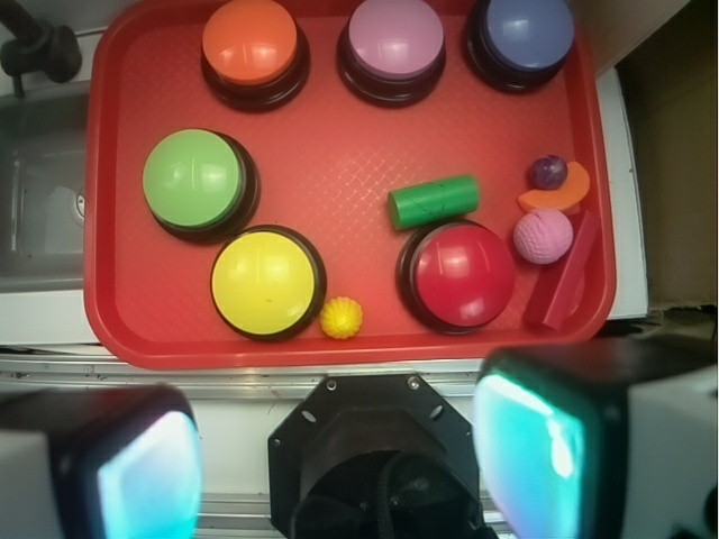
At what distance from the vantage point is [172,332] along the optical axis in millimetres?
309

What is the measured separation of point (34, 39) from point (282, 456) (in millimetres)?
416

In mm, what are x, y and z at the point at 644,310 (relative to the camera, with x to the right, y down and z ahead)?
(271, 32, 313)

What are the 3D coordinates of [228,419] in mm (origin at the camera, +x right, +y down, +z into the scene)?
(-96, 123, 310)

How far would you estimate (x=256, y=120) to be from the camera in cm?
31.2

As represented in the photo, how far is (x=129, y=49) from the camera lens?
12.43 inches

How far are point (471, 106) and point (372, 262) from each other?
0.160m

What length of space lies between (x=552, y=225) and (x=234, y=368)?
0.917ft

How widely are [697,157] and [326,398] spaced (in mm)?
350

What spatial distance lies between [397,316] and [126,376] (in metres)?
0.240

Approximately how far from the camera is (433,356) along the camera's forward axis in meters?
0.294

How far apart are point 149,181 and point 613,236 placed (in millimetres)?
373

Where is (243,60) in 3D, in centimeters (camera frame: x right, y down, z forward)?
(-7.5, -16.5, 27.7)

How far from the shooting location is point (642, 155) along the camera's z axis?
0.312 meters

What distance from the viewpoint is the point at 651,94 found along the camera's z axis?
29.2 cm

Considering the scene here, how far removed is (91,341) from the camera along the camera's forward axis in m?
0.316

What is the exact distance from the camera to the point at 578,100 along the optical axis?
0.995 feet

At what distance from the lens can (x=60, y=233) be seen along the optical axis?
0.319 meters
